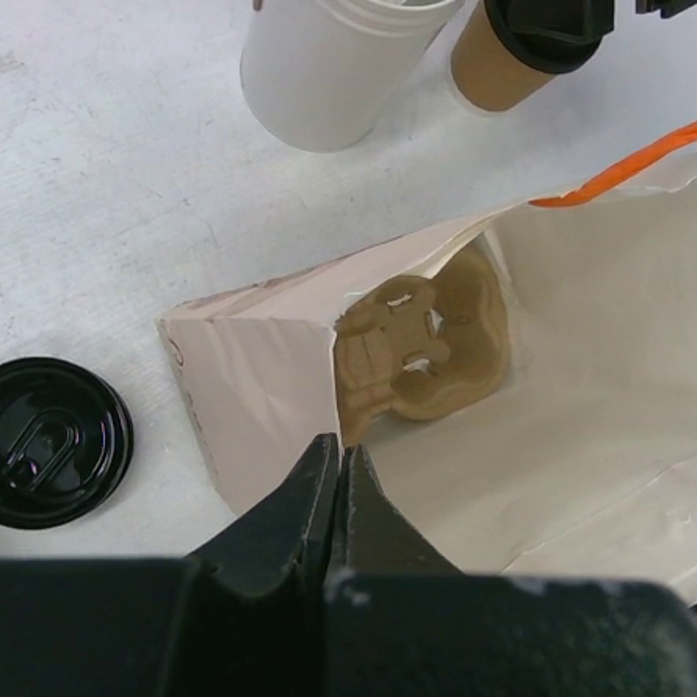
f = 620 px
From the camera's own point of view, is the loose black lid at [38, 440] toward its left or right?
Left
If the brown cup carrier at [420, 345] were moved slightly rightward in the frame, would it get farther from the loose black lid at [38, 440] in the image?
Yes
